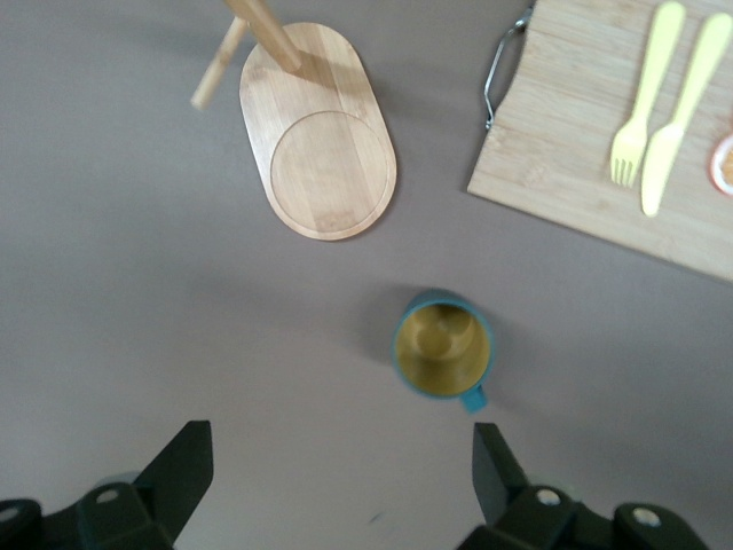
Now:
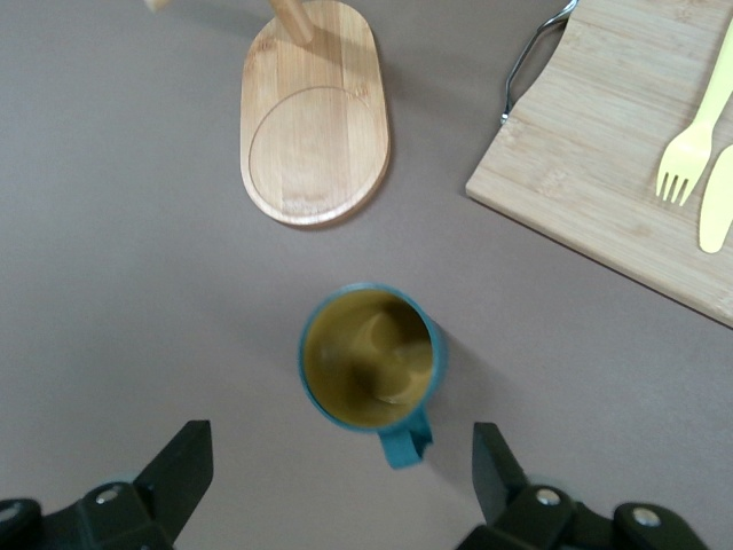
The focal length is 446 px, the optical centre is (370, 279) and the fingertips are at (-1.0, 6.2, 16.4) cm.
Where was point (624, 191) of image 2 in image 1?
[588, 176]
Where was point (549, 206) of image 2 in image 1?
[534, 196]
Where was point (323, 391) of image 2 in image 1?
[411, 374]
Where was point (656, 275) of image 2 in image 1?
[616, 236]
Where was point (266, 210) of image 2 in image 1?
[301, 231]
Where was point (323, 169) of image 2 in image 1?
[343, 188]
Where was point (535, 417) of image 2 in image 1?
[546, 347]
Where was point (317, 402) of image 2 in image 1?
[409, 384]
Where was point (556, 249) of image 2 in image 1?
[542, 224]
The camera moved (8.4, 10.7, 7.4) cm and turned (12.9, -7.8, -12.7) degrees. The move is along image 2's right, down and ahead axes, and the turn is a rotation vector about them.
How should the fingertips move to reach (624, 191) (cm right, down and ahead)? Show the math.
In image 1: (588, 176)
Lens distortion: small
With the camera's turn undone = (588, 176) rotated by (-12.9, 7.8, 12.7) degrees = (673, 334)
Shift in y = 334 - 191 = 143 px
Pixels from centre = 334 - 279 = 55 px
Depth = (focal length * move down - pixels from centre * move ahead) / shift = (446 * 10.7 - 55 * 7.4) / 143 = (4772.2 - 407) / 143 = 4365.2 / 143 = 30.5 cm
Right of the camera ≈ 17.6 cm
Down from the camera ≈ -6.1 cm
From the fingertips = (right, down, depth) - fingertips = (17.6, -6.1, 30.5) - (-1.0, 6.2, 16.4) = (18.6, -12.3, 14.1) cm
Between the fingers? no
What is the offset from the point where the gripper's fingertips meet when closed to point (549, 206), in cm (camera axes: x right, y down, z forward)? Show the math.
In image 1: (534, 196)
Lens distortion: small
With the camera's turn undone = (534, 196) rotated by (-12.9, 7.8, 12.7) degrees = (609, 342)
Shift in y = 342 - 206 = 136 px
Pixels from centre = 342 - 279 = 63 px
Depth = (focal length * move down - pixels from centre * move ahead) / shift = (446 * 10.7 - 63 * 7.4) / 136 = (4772.2 - 466.2) / 136 = 4306 / 136 = 31.7 cm
Right of the camera = (x - centre x) * depth / focal length = (549 - 370) * 31.7 / 446 = 12.7 cm
Down from the camera = (y - centre y) * depth / focal length = (206 - 279) * 31.7 / 446 = -5.2 cm
From the fingertips = (right, down, depth) - fingertips = (12.7, -5.2, 31.7) - (-1.0, 6.2, 16.4) = (13.7, -11.4, 15.3) cm
Between the fingers? no
